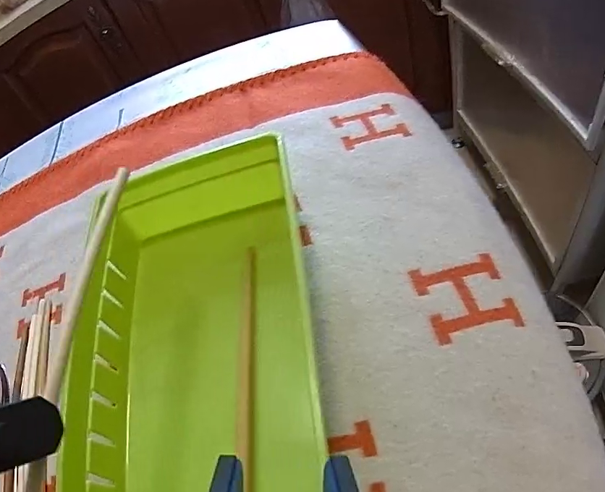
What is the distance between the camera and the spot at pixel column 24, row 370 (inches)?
About 9.6 inches from the camera.
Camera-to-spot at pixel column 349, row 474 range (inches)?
Depth: 4.0 inches.
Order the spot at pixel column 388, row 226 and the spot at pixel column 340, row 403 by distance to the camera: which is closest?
The nearer one is the spot at pixel column 340, row 403.
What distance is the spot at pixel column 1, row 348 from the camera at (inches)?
10.6 inches.
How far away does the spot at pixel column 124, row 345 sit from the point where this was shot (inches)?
Its depth is about 9.0 inches.
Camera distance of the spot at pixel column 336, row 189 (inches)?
10.8 inches from the camera.
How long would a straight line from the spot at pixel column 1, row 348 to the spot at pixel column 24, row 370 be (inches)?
Around 1.8 inches.
